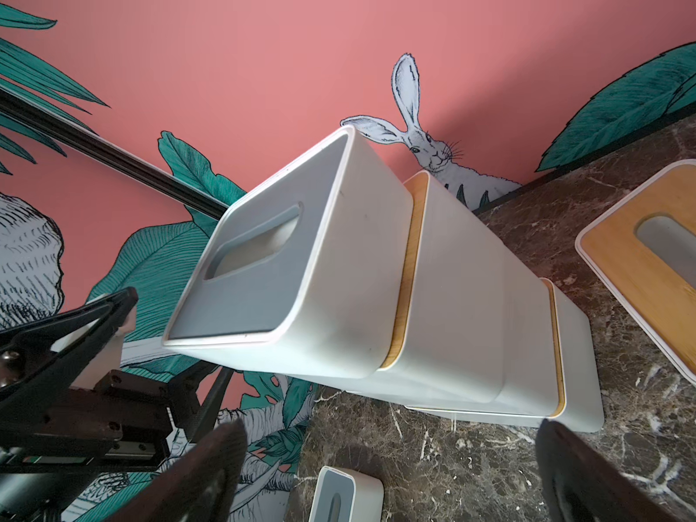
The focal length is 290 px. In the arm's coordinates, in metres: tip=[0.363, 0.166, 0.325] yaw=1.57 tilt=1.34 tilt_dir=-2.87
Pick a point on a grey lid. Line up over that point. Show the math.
Grey lid: at (261, 300)
Going straight down, the gripper lands at: (671, 517)
Error right in the image ≈ -0.057 m
Error up in the image ≈ 0.063 m
Image right, in the arm's axes = (cos(yaw), sin(yaw)) = (cos(1.57), sin(1.57)) = (0.001, 1.000)
Image up, in the arm's axes = (-sin(yaw), cos(yaw)) = (-1.000, 0.001)
Move = error right × image right + error up × image up = -0.057 × (0.001, 1.000) + 0.063 × (-1.000, 0.001) = (-0.063, -0.057) m
Target = tip + move = (0.363, 0.166) + (-0.063, -0.057) = (0.300, 0.109) m
Distance to move = √((-0.063)² + (-0.057)²) = 0.085 m
Lined up already (within 0.02 m)? 0.085 ≥ 0.02, so no
